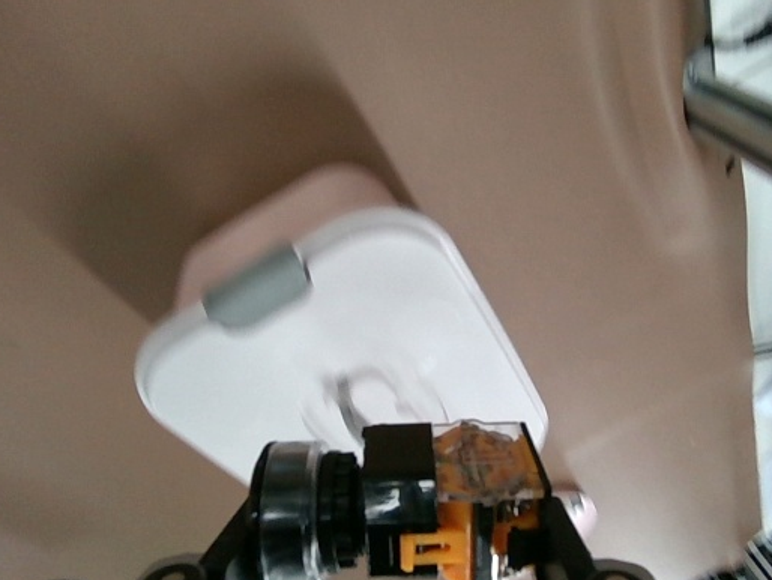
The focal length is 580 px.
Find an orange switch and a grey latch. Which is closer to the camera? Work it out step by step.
Orange switch: pixel (454, 514), depth ~ 12.6 cm
Grey latch: pixel (256, 283), depth ~ 35.2 cm
Compare the depths: 12.6 < 35.2
Closer to the camera: orange switch
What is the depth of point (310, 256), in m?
0.35
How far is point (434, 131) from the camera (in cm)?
49.4
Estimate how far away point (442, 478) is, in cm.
13.1
